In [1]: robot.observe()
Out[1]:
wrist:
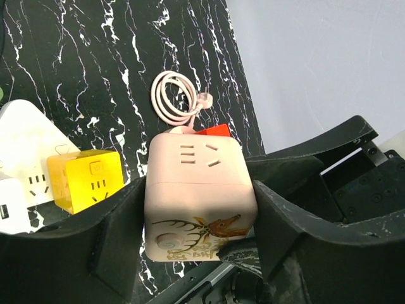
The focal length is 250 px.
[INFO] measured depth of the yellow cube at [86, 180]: 10.0 in.
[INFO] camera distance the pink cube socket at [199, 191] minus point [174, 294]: -12.2 in.
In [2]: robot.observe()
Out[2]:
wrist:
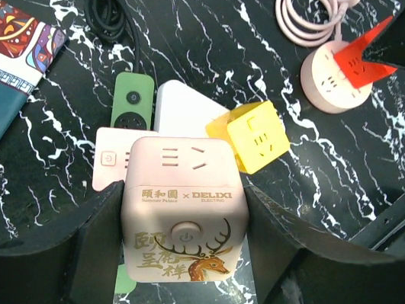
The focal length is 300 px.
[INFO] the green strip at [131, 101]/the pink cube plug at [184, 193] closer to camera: The pink cube plug.
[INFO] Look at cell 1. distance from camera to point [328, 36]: 23.1 in.
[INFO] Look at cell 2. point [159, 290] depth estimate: 13.9 in.
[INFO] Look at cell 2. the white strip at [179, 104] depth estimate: 13.4 in.
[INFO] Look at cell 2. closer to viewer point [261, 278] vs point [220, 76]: Point [261, 278].
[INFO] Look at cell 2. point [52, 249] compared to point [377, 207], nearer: Point [52, 249].
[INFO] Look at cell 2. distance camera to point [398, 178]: 18.2 in.
